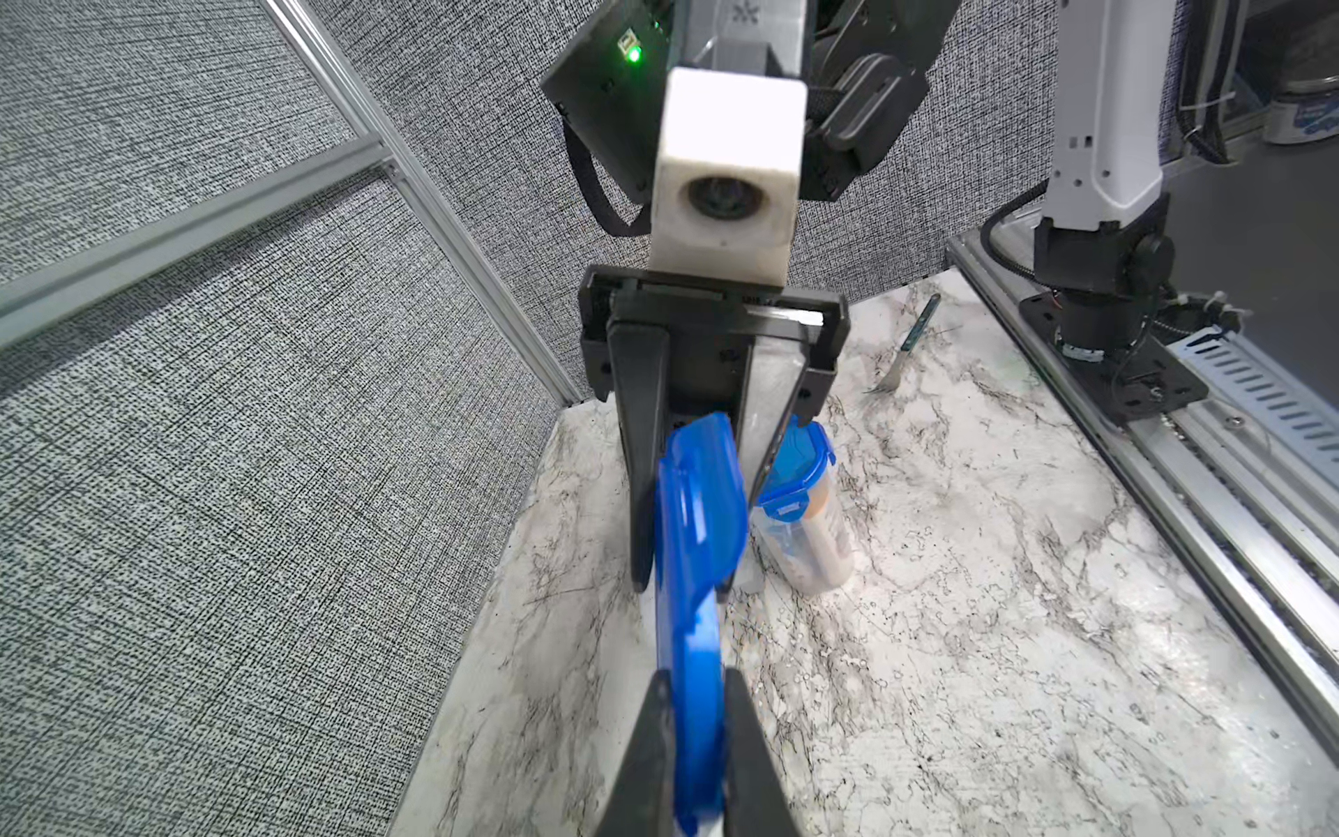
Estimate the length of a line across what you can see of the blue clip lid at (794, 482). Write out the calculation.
Actual span ≈ 7.7 cm
Endpoints: (779, 520), (819, 424)
Apparent span = √((819 - 779)² + (520 - 424)²) = 104 px
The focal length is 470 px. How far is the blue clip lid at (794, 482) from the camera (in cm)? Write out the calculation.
Distance from the camera = focal length · actual span / apparent span = 470 · 7.7 / 104 = 34.8 cm
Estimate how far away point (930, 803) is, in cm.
30.1
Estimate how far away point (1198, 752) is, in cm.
26.9
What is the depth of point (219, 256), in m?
0.485
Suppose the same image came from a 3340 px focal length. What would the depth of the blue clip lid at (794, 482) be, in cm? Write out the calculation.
Distance from the camera = focal length · actual span / apparent span = 3340 · 7.7 / 104 = 247.3 cm
